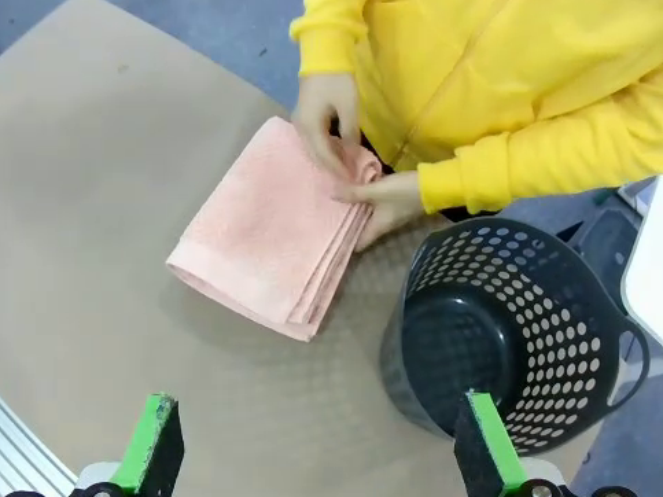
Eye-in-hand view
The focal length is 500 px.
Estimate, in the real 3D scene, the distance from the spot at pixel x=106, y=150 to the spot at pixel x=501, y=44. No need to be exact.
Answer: ~569 millimeters.
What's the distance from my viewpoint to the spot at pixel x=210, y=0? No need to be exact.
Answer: ~1977 millimeters.
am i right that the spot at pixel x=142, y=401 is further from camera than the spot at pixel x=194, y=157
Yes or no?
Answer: No.
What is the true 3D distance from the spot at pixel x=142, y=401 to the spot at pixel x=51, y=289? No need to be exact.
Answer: ~207 millimeters.
